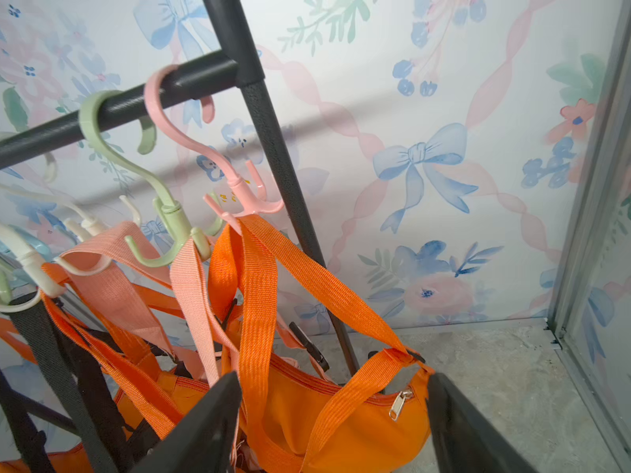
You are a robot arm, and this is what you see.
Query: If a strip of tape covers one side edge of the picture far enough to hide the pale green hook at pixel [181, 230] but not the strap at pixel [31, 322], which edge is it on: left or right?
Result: right
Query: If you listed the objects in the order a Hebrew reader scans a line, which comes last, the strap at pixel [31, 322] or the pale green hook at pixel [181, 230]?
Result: the strap
